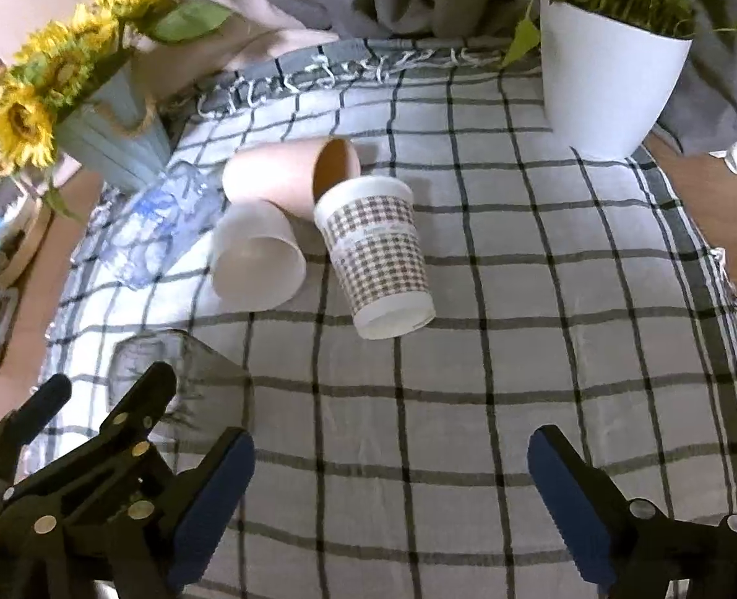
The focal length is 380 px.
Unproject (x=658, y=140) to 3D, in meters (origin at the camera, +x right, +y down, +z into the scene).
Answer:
(0.322, -0.189, 0.311)

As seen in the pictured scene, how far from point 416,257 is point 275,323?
0.391 feet

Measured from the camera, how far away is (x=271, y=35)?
431mm

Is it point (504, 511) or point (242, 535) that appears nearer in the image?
point (504, 511)

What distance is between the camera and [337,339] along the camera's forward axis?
0.267 meters

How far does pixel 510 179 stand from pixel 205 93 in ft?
1.388

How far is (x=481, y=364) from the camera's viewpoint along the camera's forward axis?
239 mm

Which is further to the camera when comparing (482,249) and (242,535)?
(482,249)

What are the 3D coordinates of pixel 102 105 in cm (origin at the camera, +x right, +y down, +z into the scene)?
(-28.9, -21.4, 29.7)

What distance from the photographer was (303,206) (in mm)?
273

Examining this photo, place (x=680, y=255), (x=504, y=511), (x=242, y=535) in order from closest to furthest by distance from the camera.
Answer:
(x=504, y=511), (x=242, y=535), (x=680, y=255)

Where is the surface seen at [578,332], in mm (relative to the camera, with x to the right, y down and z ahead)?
(144, 21, 234)

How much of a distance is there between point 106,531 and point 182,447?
21.3 cm

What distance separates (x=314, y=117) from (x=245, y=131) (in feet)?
0.301

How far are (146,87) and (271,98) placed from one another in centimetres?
16.7

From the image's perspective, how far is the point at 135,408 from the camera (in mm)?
130

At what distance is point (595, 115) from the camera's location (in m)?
0.267

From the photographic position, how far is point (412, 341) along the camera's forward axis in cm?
25.6

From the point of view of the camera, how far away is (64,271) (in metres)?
0.400

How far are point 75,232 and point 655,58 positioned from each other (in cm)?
70.1

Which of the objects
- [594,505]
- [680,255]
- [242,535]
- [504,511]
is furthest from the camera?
[680,255]

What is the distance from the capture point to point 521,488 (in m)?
0.196

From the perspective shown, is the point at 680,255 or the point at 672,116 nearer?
the point at 680,255
